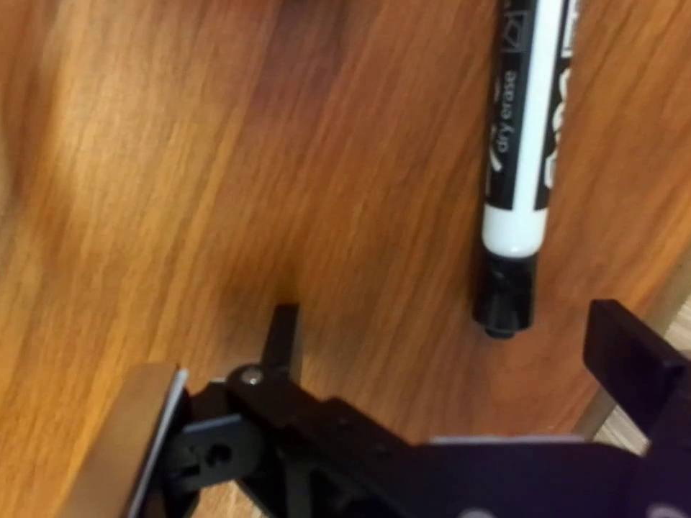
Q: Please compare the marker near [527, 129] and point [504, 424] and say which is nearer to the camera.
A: marker near [527, 129]
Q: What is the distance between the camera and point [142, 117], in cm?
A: 13.4
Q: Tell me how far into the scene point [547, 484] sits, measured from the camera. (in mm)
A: 86
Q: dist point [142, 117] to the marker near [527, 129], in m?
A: 0.098
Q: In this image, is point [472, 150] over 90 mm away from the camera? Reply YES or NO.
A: YES.
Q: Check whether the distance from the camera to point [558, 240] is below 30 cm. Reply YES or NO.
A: YES.
